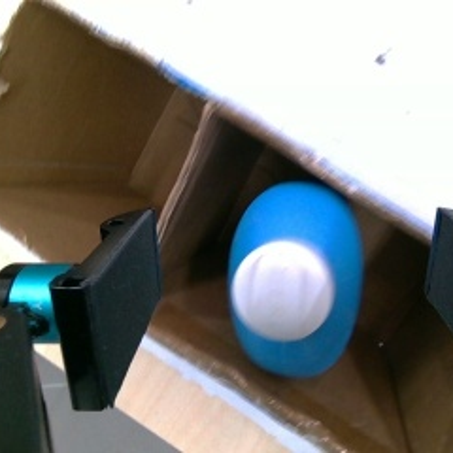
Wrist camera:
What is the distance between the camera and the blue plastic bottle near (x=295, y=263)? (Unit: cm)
12.7 cm
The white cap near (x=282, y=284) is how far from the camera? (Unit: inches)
5.0 in
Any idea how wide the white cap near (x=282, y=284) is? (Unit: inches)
1.3 in
